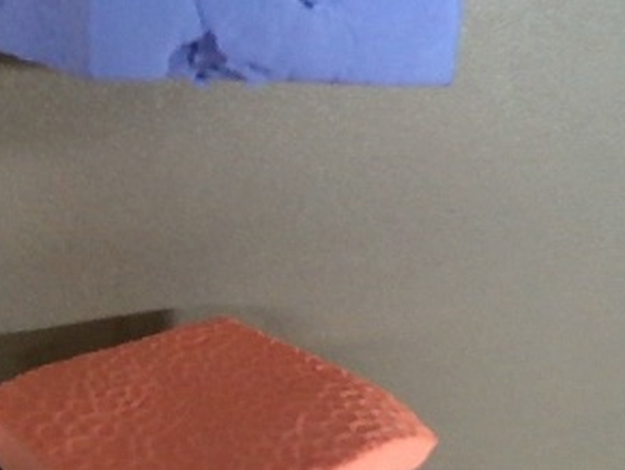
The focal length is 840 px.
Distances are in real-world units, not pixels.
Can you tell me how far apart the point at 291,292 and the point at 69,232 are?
0.058 metres

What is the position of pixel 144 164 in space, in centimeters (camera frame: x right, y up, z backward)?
(-3.5, 1.5, -17.2)

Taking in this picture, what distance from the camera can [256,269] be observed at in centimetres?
19.4

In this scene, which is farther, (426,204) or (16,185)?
(426,204)

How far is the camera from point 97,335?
17.7 centimetres

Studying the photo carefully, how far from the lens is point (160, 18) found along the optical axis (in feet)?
0.350

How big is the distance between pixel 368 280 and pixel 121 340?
66 mm

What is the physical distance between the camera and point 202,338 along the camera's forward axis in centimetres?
16.1

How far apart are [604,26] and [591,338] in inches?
3.79

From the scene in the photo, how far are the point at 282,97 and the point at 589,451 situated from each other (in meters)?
0.173

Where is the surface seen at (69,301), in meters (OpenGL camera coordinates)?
(-0.051, -0.014, -0.171)

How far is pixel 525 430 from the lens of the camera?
0.262 metres

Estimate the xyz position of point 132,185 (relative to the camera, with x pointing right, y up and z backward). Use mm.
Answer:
(-38, 10, -172)

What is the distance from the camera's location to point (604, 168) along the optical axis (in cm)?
25.1

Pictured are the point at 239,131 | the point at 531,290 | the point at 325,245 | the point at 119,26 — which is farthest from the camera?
the point at 531,290

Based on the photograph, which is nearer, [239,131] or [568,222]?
[239,131]

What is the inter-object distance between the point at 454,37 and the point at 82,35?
0.196ft

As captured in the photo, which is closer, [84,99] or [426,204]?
[84,99]

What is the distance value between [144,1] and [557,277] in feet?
0.589

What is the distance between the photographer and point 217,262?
7.41 inches

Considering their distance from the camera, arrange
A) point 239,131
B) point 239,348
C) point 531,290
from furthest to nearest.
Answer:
1. point 531,290
2. point 239,131
3. point 239,348

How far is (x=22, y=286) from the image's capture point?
165 mm

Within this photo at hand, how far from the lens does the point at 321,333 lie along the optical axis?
0.209 metres
